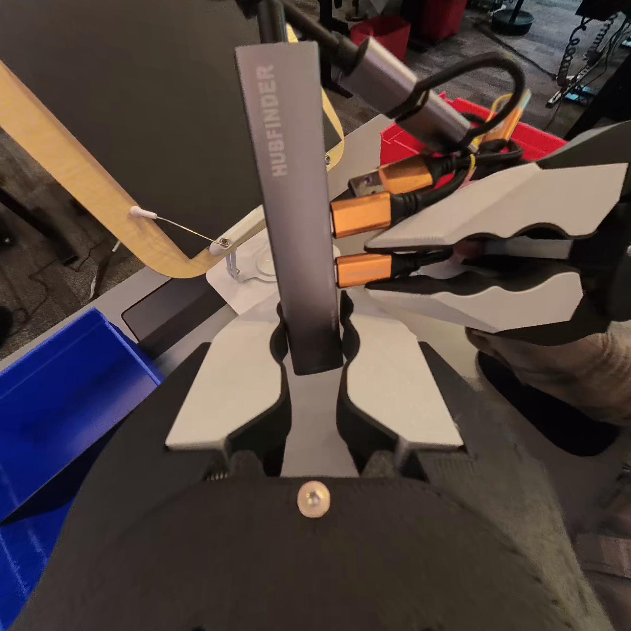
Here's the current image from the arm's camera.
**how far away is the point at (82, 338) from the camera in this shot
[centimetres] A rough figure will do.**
37 centimetres

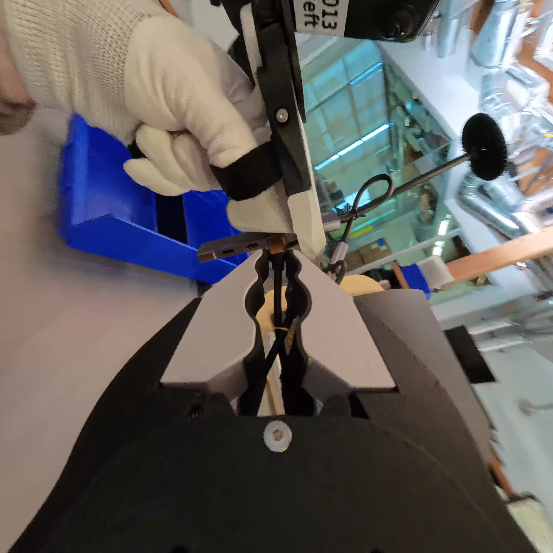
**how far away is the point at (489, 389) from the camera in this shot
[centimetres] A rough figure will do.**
328 centimetres

